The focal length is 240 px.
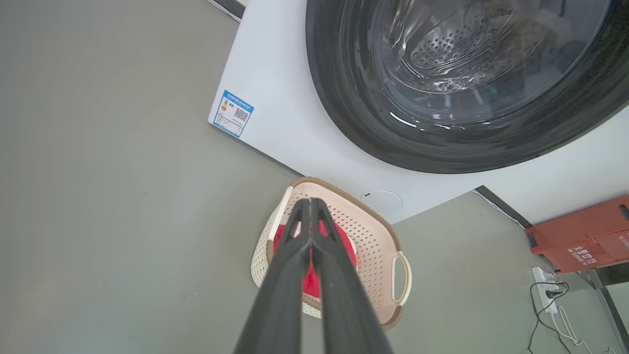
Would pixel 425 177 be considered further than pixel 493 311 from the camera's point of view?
No

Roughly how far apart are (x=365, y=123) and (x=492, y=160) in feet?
0.803

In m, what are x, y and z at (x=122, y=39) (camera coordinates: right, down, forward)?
(-0.471, -0.324, 0.576)

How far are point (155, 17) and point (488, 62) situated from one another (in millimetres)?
831

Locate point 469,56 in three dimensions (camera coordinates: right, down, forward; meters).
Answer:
(0.261, -0.189, 0.392)

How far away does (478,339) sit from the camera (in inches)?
28.76

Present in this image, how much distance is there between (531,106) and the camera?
382 mm

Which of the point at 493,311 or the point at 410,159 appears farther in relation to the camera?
the point at 493,311

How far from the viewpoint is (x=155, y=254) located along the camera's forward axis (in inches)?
15.37

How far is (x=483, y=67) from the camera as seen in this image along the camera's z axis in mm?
400

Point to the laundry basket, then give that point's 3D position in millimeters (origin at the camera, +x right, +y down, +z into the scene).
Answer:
(371,231), at (137, 145, 565)

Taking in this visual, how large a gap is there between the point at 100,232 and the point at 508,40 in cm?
70.5

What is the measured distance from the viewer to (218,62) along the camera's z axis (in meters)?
0.697

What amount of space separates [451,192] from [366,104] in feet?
1.094

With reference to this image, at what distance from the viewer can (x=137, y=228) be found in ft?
1.299

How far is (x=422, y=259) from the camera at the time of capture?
0.758 meters

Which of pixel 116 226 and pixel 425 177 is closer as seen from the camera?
pixel 116 226

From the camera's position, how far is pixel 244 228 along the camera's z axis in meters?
0.504
